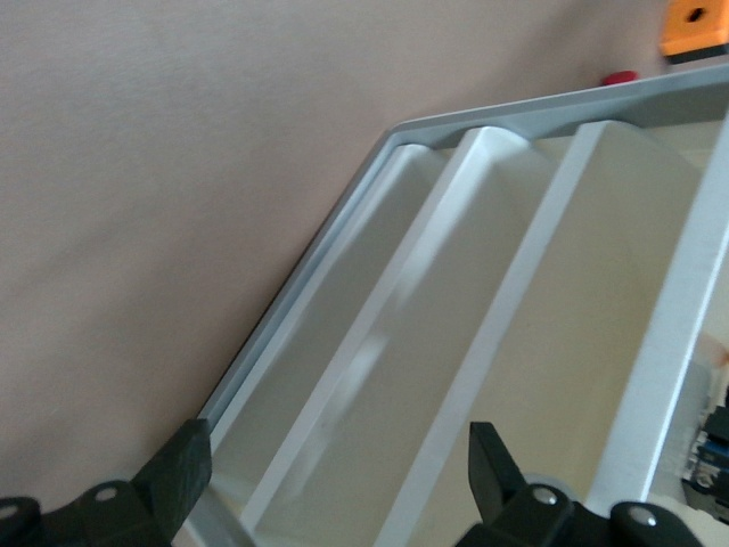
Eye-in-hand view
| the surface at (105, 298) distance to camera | 224 mm |
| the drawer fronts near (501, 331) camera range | 193 mm |
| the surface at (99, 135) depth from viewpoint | 212 mm |
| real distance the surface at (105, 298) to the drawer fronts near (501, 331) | 195 mm |
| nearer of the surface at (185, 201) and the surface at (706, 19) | the surface at (185, 201) |
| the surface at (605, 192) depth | 225 mm |
